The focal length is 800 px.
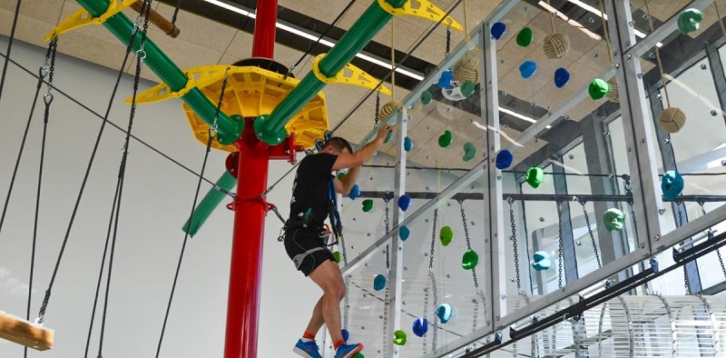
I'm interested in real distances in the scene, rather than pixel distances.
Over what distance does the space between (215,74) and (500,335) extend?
9.90ft

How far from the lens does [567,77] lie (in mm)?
3697

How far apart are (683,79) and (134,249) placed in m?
7.49

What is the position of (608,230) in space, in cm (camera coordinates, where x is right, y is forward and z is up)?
(103, 334, -21)

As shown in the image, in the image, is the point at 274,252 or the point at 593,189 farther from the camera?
the point at 274,252

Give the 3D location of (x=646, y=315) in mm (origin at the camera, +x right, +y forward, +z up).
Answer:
(1637, 4609, -788)

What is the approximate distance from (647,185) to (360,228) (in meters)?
2.77

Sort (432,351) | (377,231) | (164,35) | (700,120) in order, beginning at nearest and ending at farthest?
(700,120) → (432,351) → (377,231) → (164,35)

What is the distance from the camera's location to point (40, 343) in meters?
3.28

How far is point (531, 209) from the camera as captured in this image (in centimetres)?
389

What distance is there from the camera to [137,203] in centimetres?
963

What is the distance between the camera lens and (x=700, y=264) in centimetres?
506

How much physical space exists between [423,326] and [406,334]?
28cm

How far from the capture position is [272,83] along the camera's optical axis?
19.8 ft

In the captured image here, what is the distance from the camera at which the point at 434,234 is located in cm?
466

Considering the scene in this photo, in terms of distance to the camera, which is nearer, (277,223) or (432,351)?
(432,351)

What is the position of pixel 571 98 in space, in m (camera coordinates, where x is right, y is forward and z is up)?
(0.95, 3.65, 0.37)

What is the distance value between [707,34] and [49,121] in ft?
26.9

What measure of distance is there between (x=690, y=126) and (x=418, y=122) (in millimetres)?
2188

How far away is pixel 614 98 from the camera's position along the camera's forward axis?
11.2 feet

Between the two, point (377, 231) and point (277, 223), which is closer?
point (377, 231)

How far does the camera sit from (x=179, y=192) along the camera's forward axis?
9945 mm

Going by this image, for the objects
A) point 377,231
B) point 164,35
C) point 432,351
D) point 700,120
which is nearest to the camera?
point 700,120
